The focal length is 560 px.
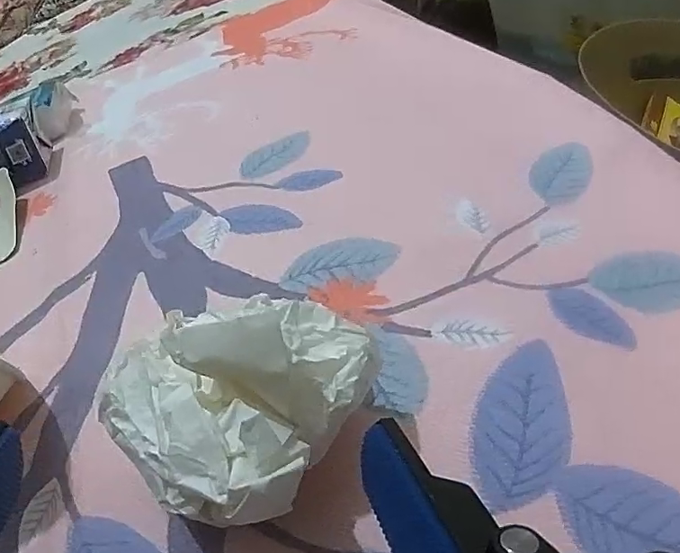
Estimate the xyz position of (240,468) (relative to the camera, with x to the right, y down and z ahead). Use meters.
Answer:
(-0.019, 0.040, 0.109)

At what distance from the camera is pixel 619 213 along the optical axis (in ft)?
0.63

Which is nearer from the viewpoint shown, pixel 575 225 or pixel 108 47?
pixel 575 225

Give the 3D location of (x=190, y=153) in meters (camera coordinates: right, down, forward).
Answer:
(-0.079, -0.067, 0.288)

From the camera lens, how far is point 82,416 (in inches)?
6.45

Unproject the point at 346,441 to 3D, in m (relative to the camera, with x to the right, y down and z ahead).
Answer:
(0.003, 0.045, 0.147)

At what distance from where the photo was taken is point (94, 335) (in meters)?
0.19

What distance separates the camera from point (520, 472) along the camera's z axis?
0.434 ft

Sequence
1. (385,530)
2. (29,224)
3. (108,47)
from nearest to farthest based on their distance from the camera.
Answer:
1. (385,530)
2. (29,224)
3. (108,47)

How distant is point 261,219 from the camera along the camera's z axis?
0.23 meters

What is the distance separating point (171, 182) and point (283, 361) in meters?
0.18

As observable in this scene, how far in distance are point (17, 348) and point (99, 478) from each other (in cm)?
8.1

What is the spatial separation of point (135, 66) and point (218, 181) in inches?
11.50

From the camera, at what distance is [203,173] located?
267mm

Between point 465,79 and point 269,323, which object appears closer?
point 269,323

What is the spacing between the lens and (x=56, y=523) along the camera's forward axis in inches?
5.32

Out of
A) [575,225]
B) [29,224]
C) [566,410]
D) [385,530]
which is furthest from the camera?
[29,224]

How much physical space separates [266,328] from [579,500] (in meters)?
0.09

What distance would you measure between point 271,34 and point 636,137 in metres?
0.32

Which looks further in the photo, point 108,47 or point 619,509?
point 108,47

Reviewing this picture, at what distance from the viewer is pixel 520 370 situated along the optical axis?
0.506 feet

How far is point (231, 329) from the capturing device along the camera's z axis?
0.12 m

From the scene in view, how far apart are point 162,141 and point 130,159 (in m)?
0.02
